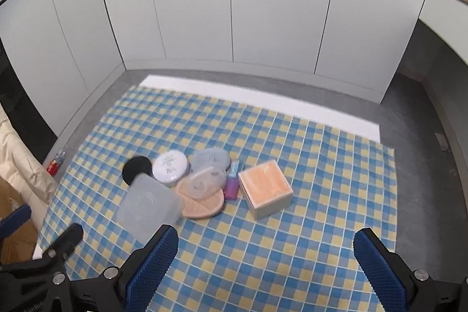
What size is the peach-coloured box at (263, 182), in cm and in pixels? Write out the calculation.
Actual span ≈ 6.2 cm
Endpoints: (256, 165), (275, 211)
Apparent span = √((275 - 256)² + (211 - 165)²) = 50 px
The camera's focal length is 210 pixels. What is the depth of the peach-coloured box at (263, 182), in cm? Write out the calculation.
Depth = focal length · actual span / apparent span = 210 · 6.2 / 50 = 26.0 cm
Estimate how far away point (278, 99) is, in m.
0.398
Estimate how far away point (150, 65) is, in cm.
121.9
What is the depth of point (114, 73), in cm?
115.5
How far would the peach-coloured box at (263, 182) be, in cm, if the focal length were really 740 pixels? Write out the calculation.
Depth = focal length · actual span / apparent span = 740 · 6.2 / 50 = 91.8 cm
